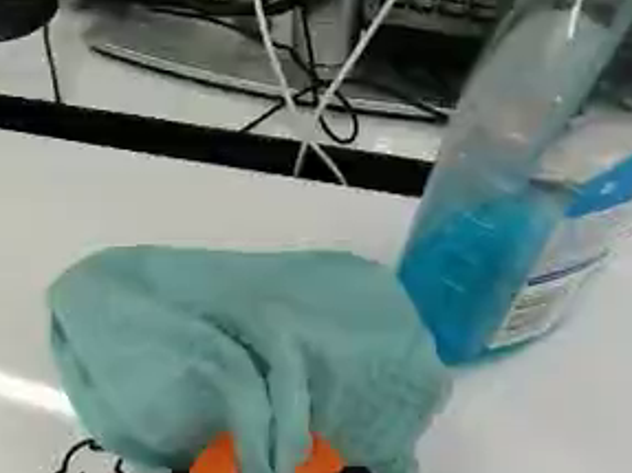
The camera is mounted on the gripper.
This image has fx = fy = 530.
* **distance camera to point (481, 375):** 248 mm
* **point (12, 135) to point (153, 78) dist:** 101 mm
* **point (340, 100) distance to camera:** 349 mm
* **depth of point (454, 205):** 204 mm
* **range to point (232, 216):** 306 mm
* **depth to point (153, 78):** 383 mm
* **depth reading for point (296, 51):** 377 mm
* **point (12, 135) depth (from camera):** 341 mm
